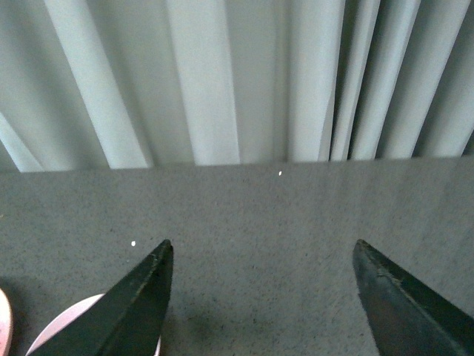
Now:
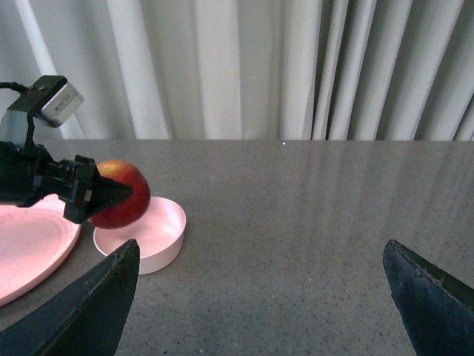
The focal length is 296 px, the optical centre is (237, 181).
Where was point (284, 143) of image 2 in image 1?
[295, 168]
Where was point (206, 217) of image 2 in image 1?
[194, 308]
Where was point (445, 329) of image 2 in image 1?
on the gripper
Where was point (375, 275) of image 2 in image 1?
out of view
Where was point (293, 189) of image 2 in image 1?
[313, 248]
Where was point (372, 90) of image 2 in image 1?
[412, 97]
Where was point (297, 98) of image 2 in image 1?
[311, 112]
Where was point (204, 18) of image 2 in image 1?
[179, 12]
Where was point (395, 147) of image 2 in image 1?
[438, 167]
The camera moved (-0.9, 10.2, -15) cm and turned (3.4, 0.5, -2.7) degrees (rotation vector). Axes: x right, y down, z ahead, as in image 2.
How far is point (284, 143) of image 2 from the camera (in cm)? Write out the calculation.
Same point in image 1: (295, 168)
Lens distortion: small
With the camera's turn undone = (295, 168) rotated by (-3.4, -0.5, 2.7) degrees = (292, 188)
Shift in y = 188 - 143 = 45 px
Pixels from centre = 188 - 181 = 7 px
Depth = (focal length · move down - pixels from centre · move ahead) / shift = (296 · 10.2 - 7 · (-15)) / 45 = (3019.2 - (-105)) / 45 = 3124.2 / 45 = 69.4 cm
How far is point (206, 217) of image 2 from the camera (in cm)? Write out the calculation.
Same point in image 1: (194, 308)
Lens distortion: small
With the camera's turn undone = (194, 308) rotated by (-3.4, -0.5, 2.7) degrees = (184, 327)
Shift in y = 327 - 217 = 110 px
Pixels from centre = 327 - 181 = 146 px
Depth = (focal length · move down - pixels from centre · move ahead) / shift = (296 · 10.2 - 146 · (-15)) / 110 = (3019.2 - (-2190)) / 110 = 5209.2 / 110 = 47.4 cm
